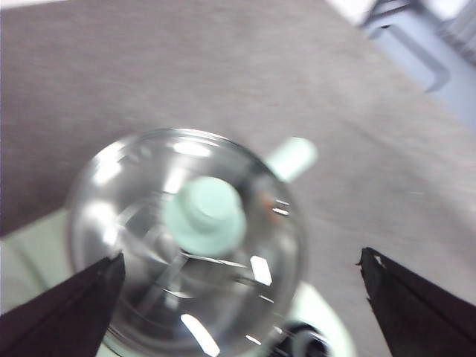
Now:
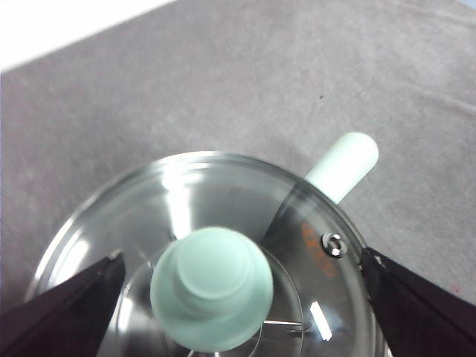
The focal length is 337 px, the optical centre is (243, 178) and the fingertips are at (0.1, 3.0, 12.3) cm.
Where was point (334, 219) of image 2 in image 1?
[283, 192]
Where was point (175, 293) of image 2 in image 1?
[185, 216]
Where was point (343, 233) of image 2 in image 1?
[290, 202]
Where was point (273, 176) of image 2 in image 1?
[243, 157]
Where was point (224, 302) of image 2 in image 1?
[221, 223]
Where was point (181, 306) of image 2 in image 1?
[186, 226]
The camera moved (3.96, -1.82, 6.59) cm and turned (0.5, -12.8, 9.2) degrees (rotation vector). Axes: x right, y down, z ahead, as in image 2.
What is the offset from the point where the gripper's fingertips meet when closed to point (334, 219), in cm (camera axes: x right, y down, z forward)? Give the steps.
In image 1: (283, 192)
Lens distortion: small
With the camera's turn undone = (283, 192) rotated by (-0.5, 12.8, -9.2) degrees = (365, 183)
Disparity in y = 183 - 219 = -36 px
Pixels from centre = 183 - 178 = 5 px
Depth = (focal length * move down - pixels from centre * move ahead) / disparity = (337 * (-1.82) - 5 * 6.59) / (-36) = (-613.34 - 32.95) / (-36) = -646.29 / (-36) = 18.0 cm
Right of the camera = (x - centre x) * depth / focal length = (334 - 243) * 18.0 / 337 = 4.9 cm
Down from the camera = (y - centre y) * depth / focal length = (219 - 178) * 18.0 / 337 = 2.2 cm
Offset = (right, down, depth) - fingertips = (4.9, 2.2, 18.0) - (0.1, 3.0, 12.3) = (4.8, -0.8, 5.7) cm
If I closed now, would that point be between the fingertips? no
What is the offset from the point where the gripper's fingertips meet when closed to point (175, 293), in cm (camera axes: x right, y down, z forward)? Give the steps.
In image 1: (185, 216)
Lens distortion: small
With the camera's turn undone = (185, 216) rotated by (-0.5, 12.8, -9.2) degrees = (267, 221)
Disparity in x = 267 - 175 = 92 px
Pixels from centre = 267 - 243 = 24 px
Depth = (focal length * move right - pixels from centre * move ahead) / disparity = (337 * 3.96 - 24 * 6.59) / 92 = (1334.52 - 158.16) / 92 = 1176.36 / 92 = 12.8 cm
Right of the camera = (x - centre x) * depth / focal length = (175 - 243) * 12.8 / 337 = -2.6 cm
Down from the camera = (y - centre y) * depth / focal length = (293 - 178) * 12.8 / 337 = 4.4 cm
Offset = (right, down, depth) - fingertips = (-2.6, 4.4, 12.8) - (0.1, 3.0, 12.3) = (-2.7, 1.4, 0.5) cm
If I closed now, would that point be between the fingertips? maybe
